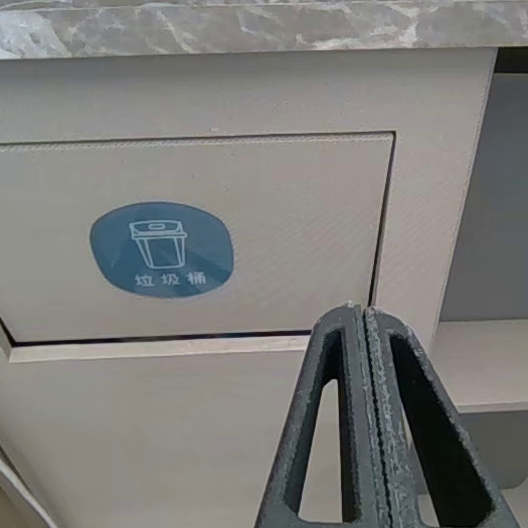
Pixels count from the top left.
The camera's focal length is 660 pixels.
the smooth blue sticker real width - 9.9 centimeters.
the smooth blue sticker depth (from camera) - 46.4 centimeters.
